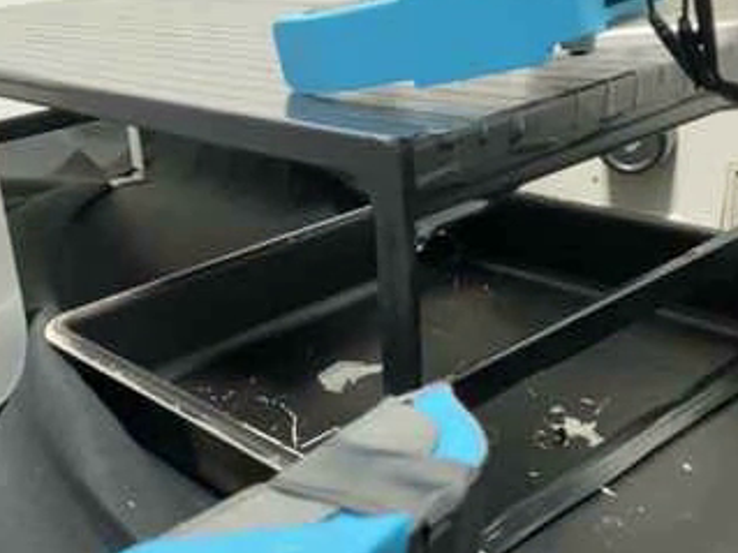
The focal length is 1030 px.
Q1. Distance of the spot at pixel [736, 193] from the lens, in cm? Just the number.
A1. 55.4

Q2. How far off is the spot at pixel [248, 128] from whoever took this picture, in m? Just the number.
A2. 0.321

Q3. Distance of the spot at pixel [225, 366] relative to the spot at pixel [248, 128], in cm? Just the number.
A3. 19.1

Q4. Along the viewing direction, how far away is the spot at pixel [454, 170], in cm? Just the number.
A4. 28.3

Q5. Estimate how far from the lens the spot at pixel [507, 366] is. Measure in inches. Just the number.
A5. 13.2

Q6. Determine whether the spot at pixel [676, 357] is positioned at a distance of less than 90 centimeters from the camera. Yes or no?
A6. Yes.

